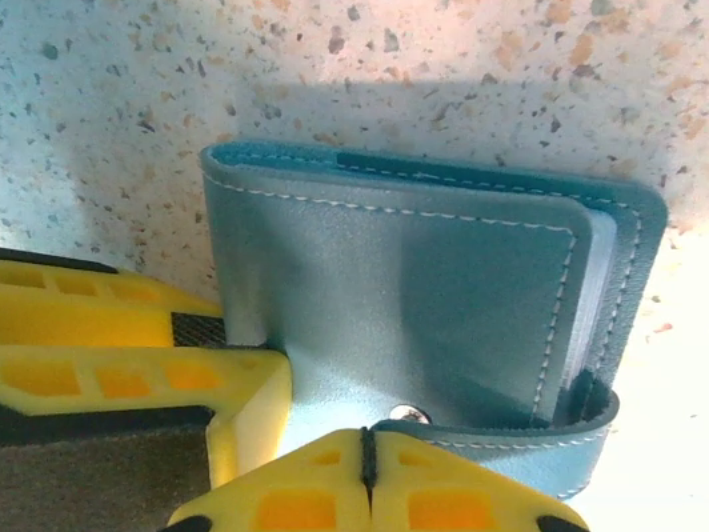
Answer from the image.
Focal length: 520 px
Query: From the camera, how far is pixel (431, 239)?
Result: Roughly 8.5 centimetres.
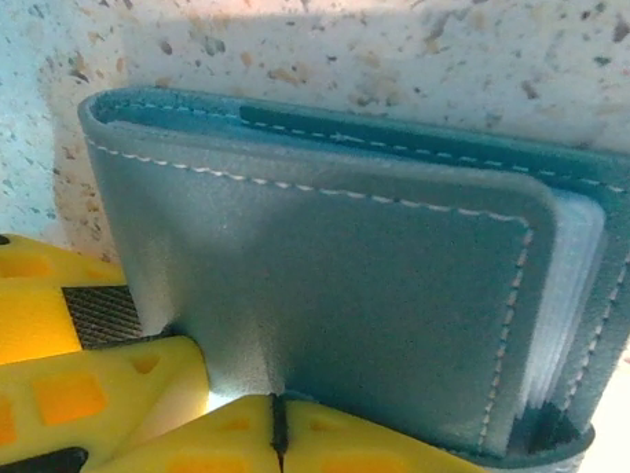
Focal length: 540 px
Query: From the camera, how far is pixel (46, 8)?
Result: Roughly 8.6 centimetres.
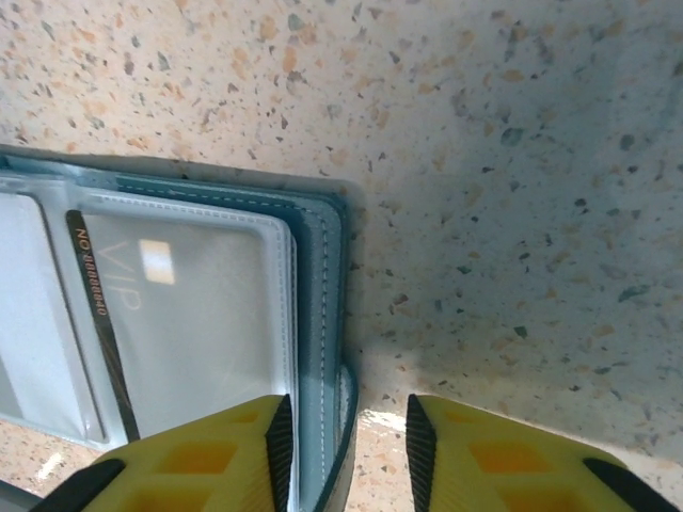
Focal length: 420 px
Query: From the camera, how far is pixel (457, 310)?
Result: Roughly 9.0 centimetres.
